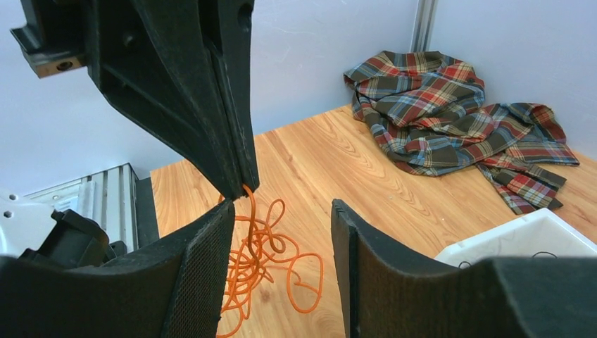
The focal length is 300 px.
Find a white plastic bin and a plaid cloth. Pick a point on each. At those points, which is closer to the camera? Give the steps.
White plastic bin: at (538, 235), depth ≈ 35.4 cm
Plaid cloth: at (440, 134), depth ≈ 56.6 cm
Depths: 35.4 < 56.6
Closer to the camera: white plastic bin
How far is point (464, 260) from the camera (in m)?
0.339
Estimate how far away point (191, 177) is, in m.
0.572
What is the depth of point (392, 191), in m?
0.500
